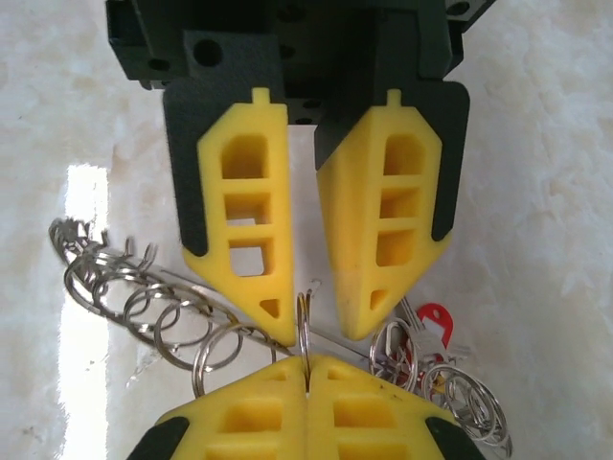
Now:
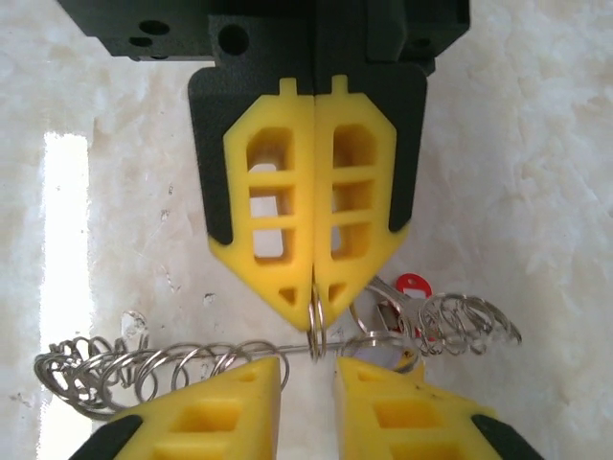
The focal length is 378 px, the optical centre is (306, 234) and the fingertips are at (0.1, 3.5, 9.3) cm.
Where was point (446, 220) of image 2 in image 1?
[472, 240]
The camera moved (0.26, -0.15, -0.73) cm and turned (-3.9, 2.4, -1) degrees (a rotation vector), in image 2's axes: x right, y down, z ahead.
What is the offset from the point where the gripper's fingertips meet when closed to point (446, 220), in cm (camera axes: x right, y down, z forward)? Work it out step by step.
Match in image 1: (472, 240)
Lens distortion: small
Corrected for the turn = (472, 240) rotated by (3.9, -2.4, 1) degrees = (454, 217)
Shift in x = 454 - 446 = 8 px, too small to triangulate
Estimated depth ~ 25.4 cm
Right of the camera = (x - centre x) * depth / focal length = (446 - 306) * 25.4 / 378 = 9.4 cm
Down from the camera = (y - centre y) * depth / focal length = (220 - 234) * 25.4 / 378 = -0.9 cm
Offset = (right, down, depth) - fingertips = (9.4, -0.9, 25.4) - (0.1, 3.5, 9.3) = (9.3, -4.4, 16.1) cm
If I closed now, would that point be between the fingertips? no
